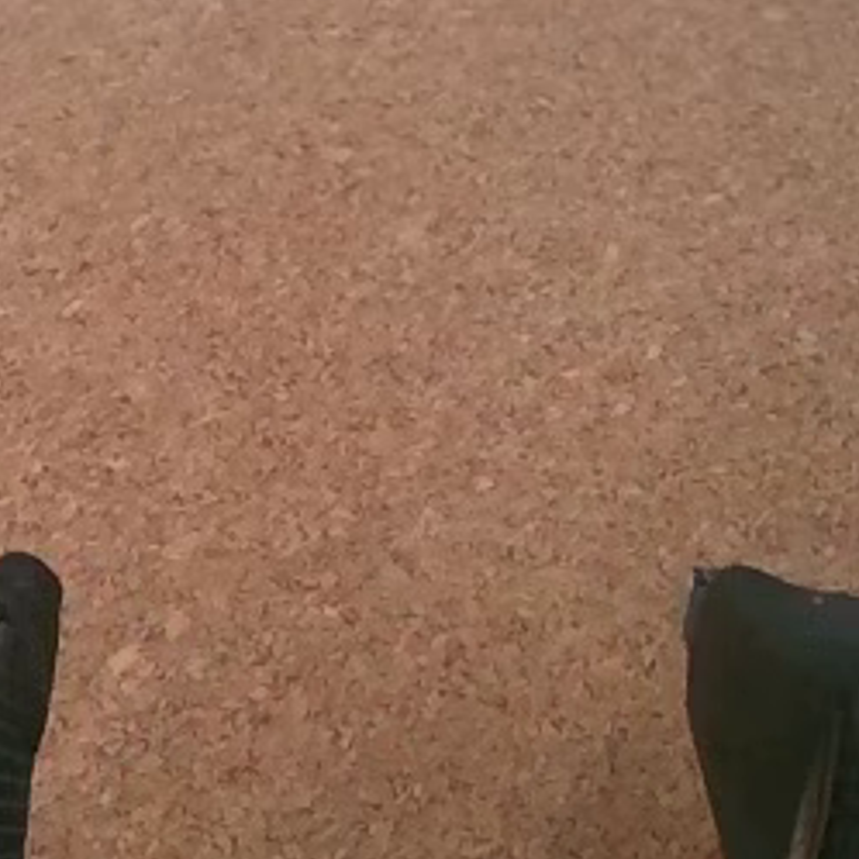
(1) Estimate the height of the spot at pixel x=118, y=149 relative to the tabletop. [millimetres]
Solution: approximately 0 mm
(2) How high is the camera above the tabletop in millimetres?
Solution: approximately 143 mm
